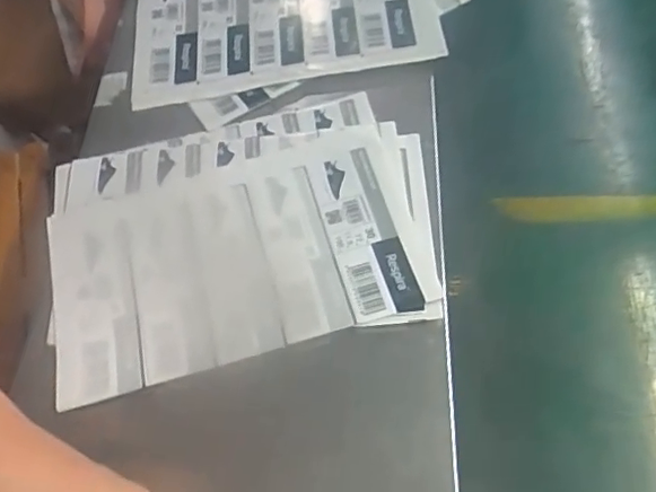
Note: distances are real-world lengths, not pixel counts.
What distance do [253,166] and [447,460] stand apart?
0.230m

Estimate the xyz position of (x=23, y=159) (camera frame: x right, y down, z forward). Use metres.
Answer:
(-0.350, -0.099, 0.724)

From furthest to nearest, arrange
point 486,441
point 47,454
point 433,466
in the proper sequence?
point 486,441
point 433,466
point 47,454

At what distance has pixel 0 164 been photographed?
0.732 meters

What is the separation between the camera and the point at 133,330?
0.394 m

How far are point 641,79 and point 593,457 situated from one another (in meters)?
0.294

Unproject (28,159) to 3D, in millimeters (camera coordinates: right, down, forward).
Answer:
(-343, -99, 723)

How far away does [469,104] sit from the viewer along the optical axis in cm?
47.0

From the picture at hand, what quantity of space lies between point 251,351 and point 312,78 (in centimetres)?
21.8

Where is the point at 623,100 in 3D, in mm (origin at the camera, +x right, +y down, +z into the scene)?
(224, -110, 484)

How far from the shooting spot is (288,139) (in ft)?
1.494

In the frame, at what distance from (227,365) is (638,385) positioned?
0.240 meters

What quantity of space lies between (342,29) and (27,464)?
385 mm

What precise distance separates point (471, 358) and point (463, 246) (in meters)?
0.076

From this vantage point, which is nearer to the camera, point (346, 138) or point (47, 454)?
point (47, 454)

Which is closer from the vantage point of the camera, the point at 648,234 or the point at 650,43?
the point at 648,234

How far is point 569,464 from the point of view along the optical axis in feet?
1.176

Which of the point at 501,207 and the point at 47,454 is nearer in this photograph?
the point at 47,454

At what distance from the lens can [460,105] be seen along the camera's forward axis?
46.9 cm

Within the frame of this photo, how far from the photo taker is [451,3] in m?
0.510

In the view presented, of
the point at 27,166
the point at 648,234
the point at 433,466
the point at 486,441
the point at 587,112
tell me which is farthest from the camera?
the point at 27,166

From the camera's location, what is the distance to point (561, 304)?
405 mm

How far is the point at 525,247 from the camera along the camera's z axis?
42.8 cm
